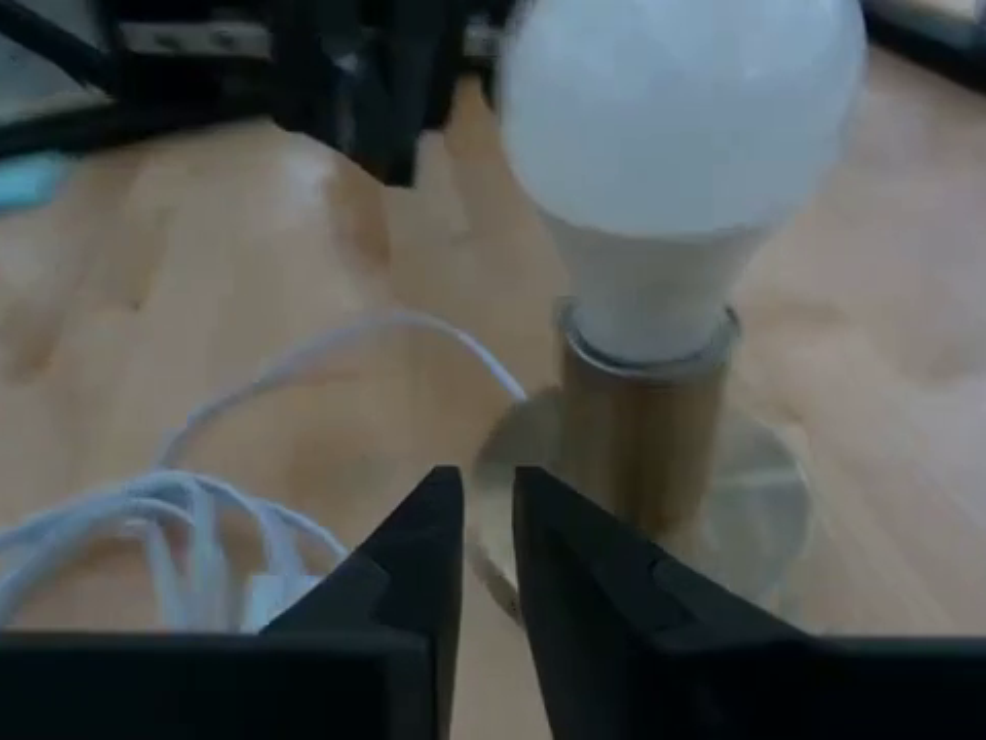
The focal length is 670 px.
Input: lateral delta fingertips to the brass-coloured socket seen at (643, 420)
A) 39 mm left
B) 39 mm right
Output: B)
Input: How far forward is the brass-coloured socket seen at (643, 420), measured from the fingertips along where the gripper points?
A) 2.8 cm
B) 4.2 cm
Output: B)
